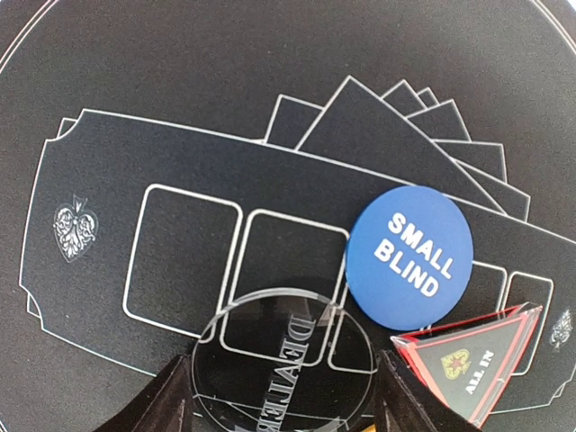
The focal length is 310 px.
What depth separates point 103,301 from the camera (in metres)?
0.09

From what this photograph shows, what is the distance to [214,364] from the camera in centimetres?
9.2

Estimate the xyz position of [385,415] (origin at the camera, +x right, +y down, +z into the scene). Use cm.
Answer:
(3.3, 6.3, 8.0)

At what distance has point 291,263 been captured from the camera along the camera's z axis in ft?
0.32

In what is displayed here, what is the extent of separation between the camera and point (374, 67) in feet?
0.33

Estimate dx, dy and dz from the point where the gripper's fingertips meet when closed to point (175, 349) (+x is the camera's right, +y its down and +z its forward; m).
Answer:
(-0.037, -0.006, 0.001)

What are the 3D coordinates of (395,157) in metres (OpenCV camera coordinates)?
(0.039, -0.019, 0.101)

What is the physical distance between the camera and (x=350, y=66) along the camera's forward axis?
10.1cm

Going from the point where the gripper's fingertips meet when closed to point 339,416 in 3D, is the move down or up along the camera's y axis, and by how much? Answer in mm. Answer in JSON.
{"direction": "down", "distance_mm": 20}

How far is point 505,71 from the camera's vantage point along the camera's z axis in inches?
4.14

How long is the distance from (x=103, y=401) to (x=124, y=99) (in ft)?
0.38

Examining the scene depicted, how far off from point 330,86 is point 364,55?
0.065 feet

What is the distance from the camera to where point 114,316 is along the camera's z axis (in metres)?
0.09

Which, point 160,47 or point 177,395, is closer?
point 177,395

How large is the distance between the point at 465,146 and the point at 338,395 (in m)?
0.10

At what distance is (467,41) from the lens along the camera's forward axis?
0.343 feet

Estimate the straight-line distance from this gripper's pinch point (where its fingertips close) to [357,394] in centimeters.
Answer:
2.8

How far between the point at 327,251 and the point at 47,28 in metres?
0.15

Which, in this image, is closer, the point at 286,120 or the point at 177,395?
the point at 177,395

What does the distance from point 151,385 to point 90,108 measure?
0.10 meters

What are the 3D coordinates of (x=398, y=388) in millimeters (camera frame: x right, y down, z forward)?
(32, 47, 71)

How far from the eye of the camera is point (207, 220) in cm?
9.7

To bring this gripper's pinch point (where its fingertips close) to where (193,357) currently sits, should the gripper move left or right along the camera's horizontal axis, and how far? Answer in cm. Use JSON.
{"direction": "left", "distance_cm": 3.0}

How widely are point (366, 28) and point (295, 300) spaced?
102 mm
